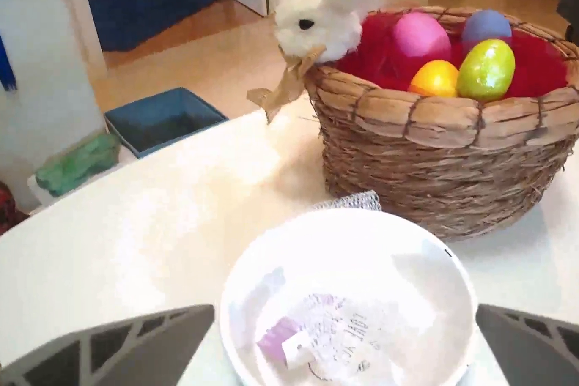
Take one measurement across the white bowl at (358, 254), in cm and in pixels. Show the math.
True span ≈ 13.4 cm
Edges: (239, 378), (465, 271)
Apparent span = √((465 - 239)² + (378 - 271)²) = 250 px
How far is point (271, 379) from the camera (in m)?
0.217
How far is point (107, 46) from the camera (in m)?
2.925
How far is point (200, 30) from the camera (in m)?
3.196
